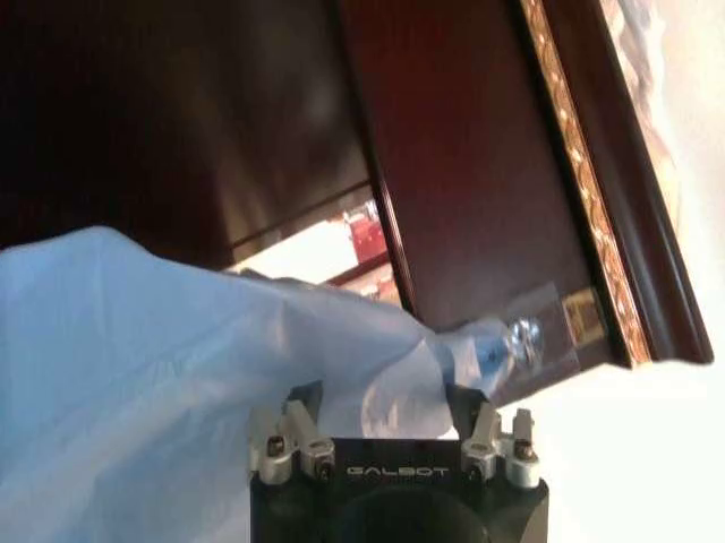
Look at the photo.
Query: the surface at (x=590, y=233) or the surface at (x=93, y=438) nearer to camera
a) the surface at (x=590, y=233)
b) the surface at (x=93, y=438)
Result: b
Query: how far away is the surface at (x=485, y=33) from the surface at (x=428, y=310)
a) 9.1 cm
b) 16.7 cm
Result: b
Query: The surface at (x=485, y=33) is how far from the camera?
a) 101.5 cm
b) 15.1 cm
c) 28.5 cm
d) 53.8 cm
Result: c
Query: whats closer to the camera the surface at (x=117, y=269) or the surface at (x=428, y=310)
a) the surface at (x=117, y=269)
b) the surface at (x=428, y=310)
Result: a
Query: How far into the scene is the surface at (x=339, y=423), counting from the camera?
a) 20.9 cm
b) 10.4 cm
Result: a
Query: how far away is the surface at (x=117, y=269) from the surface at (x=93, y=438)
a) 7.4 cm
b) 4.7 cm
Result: a
